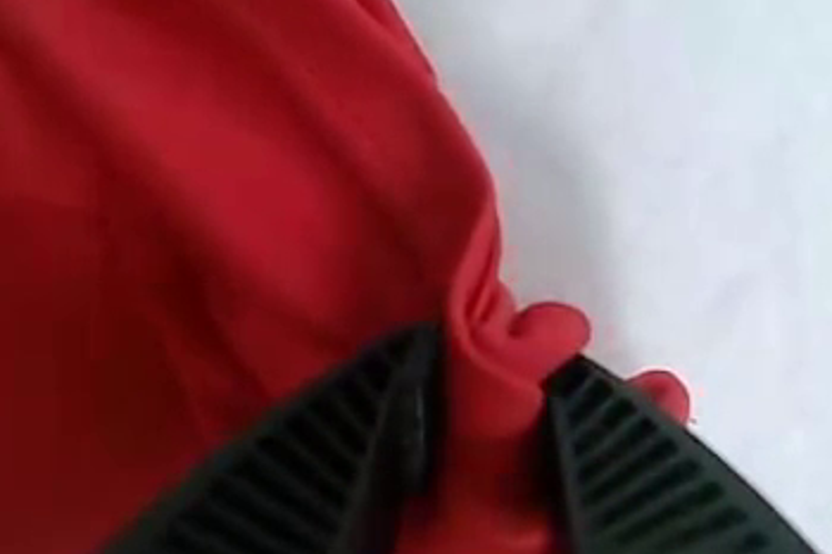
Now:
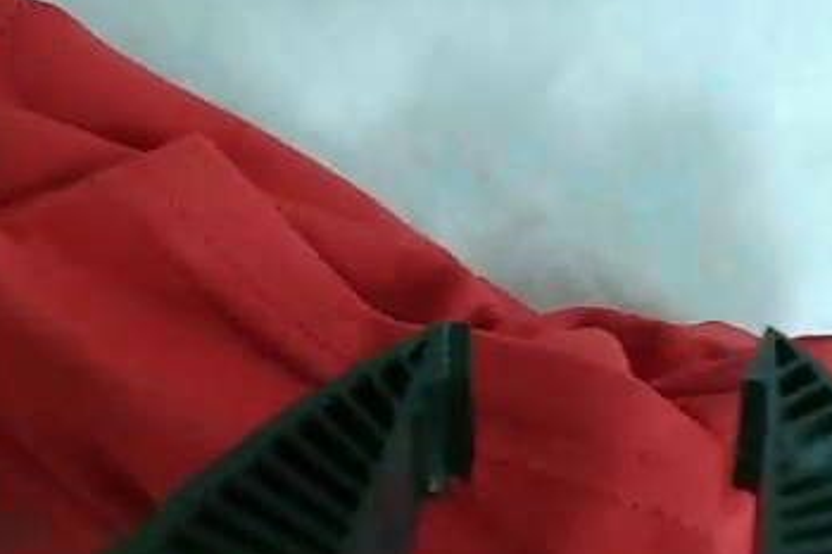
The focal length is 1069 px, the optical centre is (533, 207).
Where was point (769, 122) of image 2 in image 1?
[513, 50]
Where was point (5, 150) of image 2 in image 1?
out of view
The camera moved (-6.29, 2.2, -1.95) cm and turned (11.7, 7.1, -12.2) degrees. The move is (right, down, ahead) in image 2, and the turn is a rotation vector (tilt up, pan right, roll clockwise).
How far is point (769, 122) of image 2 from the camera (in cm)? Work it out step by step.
Match in image 1: (513, 50)
Lens distortion: small
Corrected for the turn = (513, 50) rotated by (-11.7, -7.1, 12.2) degrees = (391, 253)
Parallax in x = 391 - 769 = -378 px
Pixels from centre = 391 - 533 = -142 px
Depth = (focal length · move right - pixels from centre · move ahead) / parallax = (1069 · (-6.29) - (-142) · (-1.95)) / (-378) = (-6724.01 - 276.9) / (-378) = -7000.91 / (-378) = 18.5 cm
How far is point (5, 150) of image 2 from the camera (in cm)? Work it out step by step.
Match in image 1: out of view, so can't triangulate
Depth ≈ 15.6 cm
